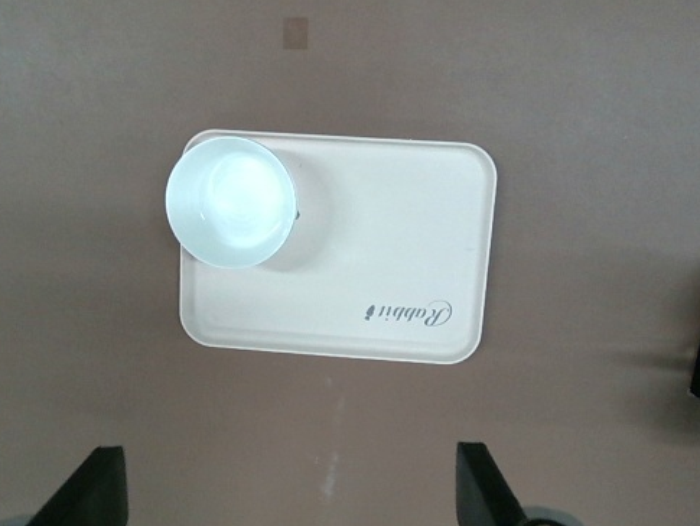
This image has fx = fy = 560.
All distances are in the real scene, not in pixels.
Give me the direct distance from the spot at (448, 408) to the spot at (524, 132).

roughly 289 millimetres

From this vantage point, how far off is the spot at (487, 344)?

roughly 577 millimetres

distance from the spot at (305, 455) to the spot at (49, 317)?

roughly 313 millimetres

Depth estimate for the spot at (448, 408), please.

roughly 591 millimetres

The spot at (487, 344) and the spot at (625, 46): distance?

roughly 312 millimetres

